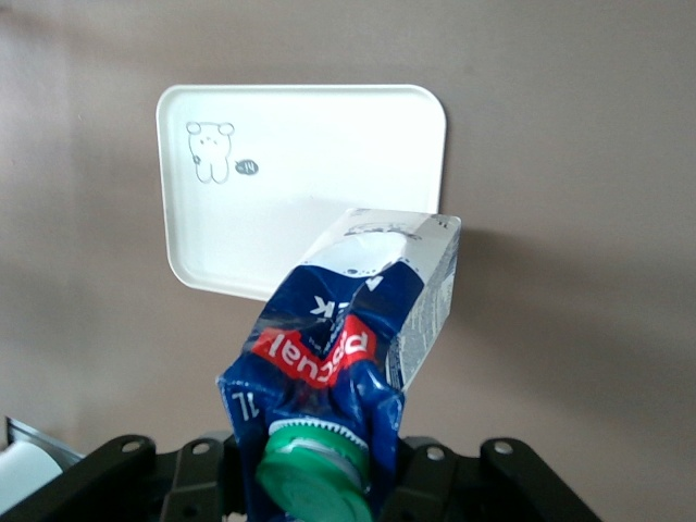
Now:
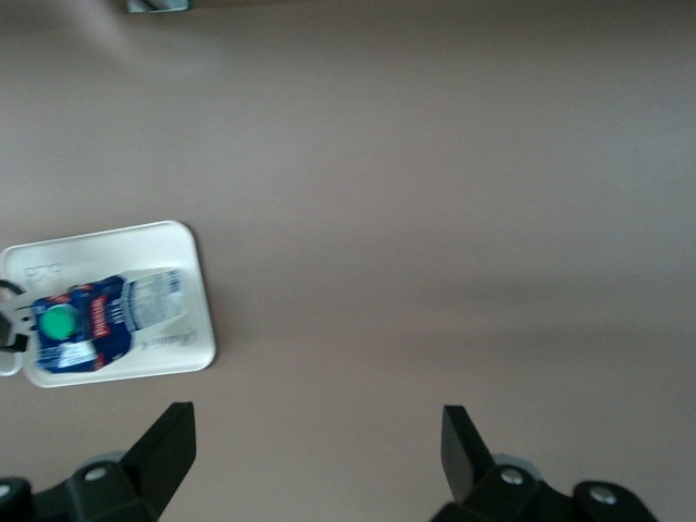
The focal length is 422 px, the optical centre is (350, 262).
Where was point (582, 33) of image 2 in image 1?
out of view
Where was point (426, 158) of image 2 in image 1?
out of view
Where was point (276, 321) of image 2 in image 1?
[540, 282]
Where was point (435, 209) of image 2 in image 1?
out of view
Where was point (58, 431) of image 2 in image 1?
[189, 337]
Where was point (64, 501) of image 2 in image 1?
on the gripper
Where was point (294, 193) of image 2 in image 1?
[662, 68]
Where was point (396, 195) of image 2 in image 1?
out of view
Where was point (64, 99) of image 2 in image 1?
out of view
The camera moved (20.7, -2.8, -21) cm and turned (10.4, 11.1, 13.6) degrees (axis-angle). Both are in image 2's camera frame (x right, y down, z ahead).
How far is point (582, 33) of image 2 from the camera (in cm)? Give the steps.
In image 1: out of view, so can't triangulate
Estimated depth ≈ 50.7 cm
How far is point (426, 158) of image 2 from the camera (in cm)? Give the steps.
In image 1: out of view, so can't triangulate
Estimated depth ≈ 54.7 cm
